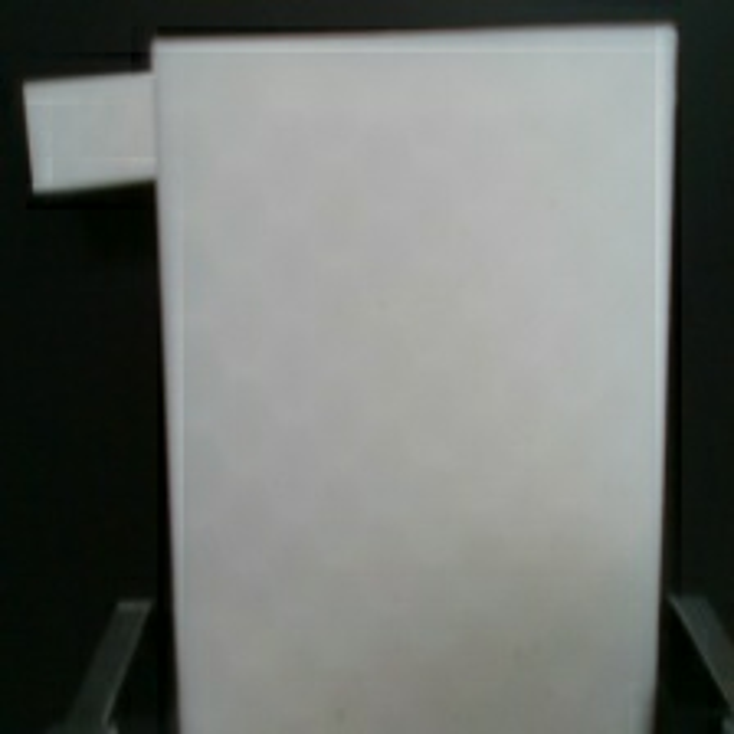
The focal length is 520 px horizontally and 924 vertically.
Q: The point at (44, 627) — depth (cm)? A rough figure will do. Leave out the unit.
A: 23
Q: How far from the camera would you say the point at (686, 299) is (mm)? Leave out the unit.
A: 243
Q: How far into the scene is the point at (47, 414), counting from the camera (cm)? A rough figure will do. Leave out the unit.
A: 22
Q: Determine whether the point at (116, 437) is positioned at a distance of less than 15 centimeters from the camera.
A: no
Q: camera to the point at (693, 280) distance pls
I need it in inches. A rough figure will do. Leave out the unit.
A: 10
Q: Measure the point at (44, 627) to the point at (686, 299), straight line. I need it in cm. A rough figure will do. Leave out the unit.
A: 30
